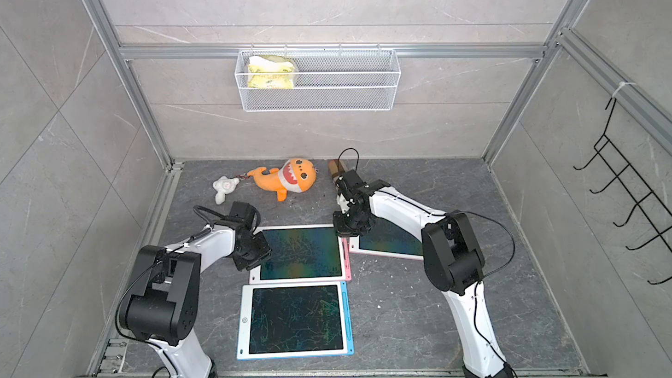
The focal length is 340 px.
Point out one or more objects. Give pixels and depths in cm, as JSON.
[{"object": "white small plush toy", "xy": [223, 186], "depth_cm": 110.0}, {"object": "blue framed writing tablet", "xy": [280, 320], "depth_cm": 86.0}, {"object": "orange shark plush toy", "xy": [295, 175], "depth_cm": 106.9}]
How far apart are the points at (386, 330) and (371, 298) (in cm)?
8.9
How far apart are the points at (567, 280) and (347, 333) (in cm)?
61.4
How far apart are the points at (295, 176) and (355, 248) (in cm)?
29.2
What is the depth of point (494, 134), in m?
1.178
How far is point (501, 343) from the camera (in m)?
0.829
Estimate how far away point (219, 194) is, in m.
1.108
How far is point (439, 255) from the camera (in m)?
0.589
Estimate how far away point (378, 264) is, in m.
0.964
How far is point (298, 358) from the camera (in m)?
0.811
